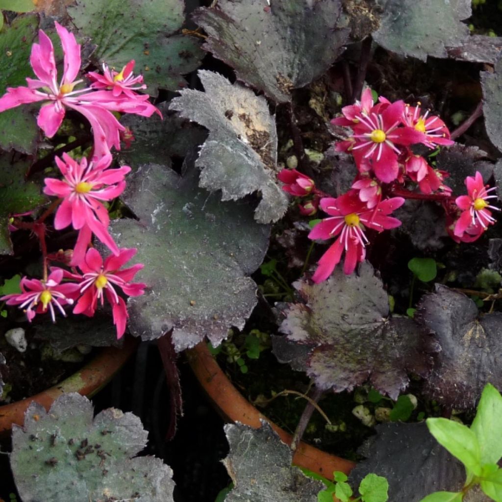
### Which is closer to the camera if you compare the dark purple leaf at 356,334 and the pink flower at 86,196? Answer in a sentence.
That's the pink flower.

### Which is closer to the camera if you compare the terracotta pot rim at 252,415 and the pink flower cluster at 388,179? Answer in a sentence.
That's the pink flower cluster.

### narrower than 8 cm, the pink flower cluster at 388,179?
Yep.

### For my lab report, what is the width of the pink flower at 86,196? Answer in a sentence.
I'd say 2.7 cm.

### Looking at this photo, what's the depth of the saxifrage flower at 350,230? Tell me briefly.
Roughly 27.1 cm from the viewpoint.

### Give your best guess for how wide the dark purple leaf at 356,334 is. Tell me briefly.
About 4.7 cm across.

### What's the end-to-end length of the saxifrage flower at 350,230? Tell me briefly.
Approximately 3.5 cm.

